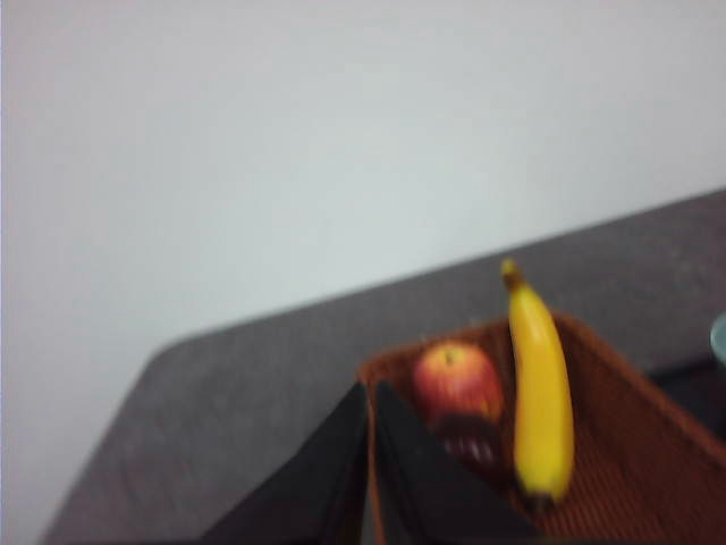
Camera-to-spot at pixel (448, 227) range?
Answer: 0.745 meters
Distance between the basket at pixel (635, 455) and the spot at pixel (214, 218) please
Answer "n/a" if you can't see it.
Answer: 0.556 meters
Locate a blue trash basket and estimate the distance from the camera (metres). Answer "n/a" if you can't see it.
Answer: n/a
